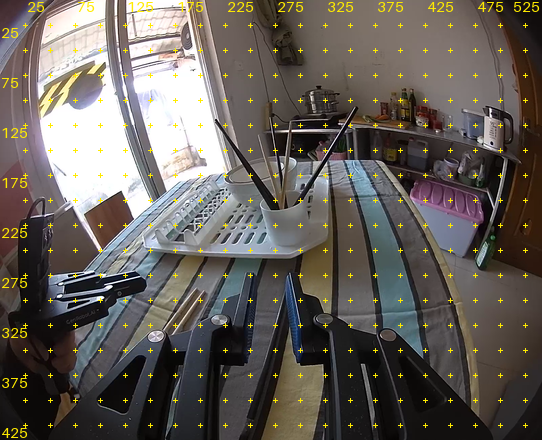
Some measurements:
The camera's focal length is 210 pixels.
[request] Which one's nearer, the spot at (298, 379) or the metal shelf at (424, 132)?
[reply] the spot at (298, 379)
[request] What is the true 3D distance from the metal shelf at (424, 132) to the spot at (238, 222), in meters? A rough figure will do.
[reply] approx. 1.15 m
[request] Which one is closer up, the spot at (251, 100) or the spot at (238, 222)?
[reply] the spot at (238, 222)
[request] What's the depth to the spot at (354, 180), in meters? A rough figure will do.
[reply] approx. 0.48 m
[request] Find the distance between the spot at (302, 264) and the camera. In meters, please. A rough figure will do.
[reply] approx. 0.29 m
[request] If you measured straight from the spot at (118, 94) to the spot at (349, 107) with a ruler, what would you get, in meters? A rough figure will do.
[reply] approx. 1.70 m
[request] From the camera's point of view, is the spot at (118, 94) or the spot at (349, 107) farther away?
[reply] the spot at (349, 107)
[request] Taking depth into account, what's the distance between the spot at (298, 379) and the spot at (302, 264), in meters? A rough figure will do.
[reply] approx. 0.16 m
